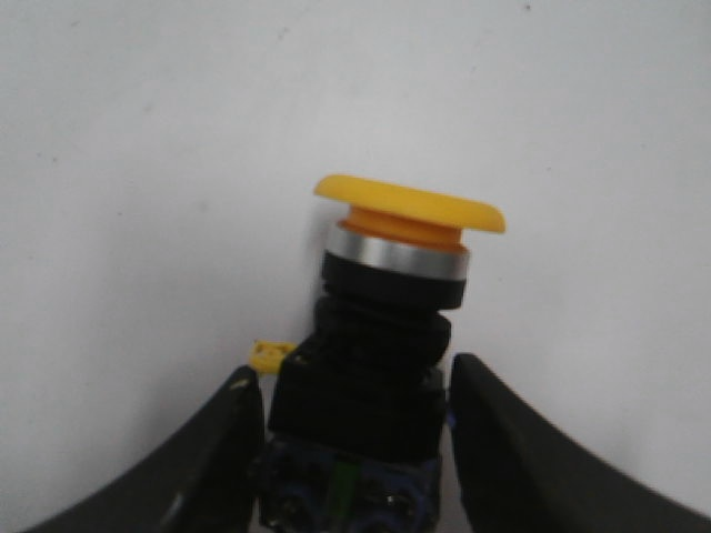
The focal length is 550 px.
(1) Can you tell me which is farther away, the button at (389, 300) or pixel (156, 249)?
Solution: Pixel (156, 249) is more distant.
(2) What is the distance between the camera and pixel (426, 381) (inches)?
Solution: The camera is 4.3 in from pixel (426, 381).
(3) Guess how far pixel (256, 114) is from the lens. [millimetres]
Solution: It's about 137 mm away.
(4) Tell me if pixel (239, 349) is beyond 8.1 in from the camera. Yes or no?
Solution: no
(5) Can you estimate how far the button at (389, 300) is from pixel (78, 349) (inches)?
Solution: Straight line: 3.3 in.
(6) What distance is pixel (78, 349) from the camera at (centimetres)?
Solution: It's roughly 13.6 cm from the lens.
